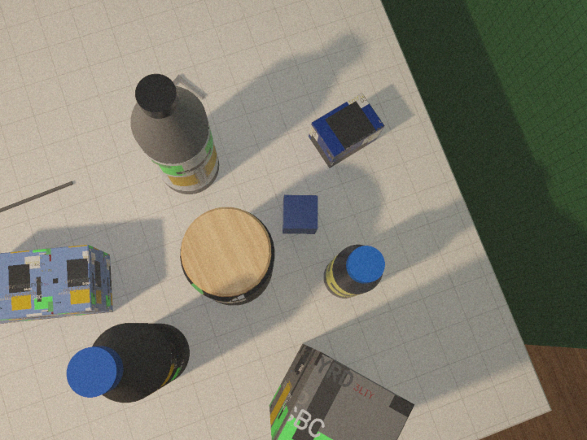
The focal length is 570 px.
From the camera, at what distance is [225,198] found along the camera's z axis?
1.984 ft

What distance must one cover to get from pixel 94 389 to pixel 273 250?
0.622 ft

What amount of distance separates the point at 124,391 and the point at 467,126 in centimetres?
74.5

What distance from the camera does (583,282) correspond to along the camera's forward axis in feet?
2.571

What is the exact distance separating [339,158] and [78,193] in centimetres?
27.5

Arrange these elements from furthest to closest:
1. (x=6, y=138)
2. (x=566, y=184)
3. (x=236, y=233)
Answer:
1. (x=566, y=184)
2. (x=6, y=138)
3. (x=236, y=233)

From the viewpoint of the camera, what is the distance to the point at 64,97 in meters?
0.616

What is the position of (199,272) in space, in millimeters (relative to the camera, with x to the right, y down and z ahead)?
(-76, 42, 458)

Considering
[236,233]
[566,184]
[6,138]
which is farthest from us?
[566,184]

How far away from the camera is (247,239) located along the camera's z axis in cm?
46.5

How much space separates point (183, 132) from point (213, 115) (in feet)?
0.559

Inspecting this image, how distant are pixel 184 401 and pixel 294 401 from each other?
0.705 feet

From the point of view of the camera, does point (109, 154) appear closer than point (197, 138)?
No

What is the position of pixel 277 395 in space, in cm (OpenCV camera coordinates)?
(-1.5, 16.6, 53.9)

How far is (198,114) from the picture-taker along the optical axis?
1.531ft

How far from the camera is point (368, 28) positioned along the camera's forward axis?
648 mm

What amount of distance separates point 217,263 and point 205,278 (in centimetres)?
1.6

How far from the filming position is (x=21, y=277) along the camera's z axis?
0.506m

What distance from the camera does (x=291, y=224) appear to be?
56.8cm

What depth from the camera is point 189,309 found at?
582mm

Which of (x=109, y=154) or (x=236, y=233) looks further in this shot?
(x=109, y=154)

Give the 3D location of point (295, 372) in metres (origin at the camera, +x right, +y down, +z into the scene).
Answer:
(0.002, 0.129, 0.483)
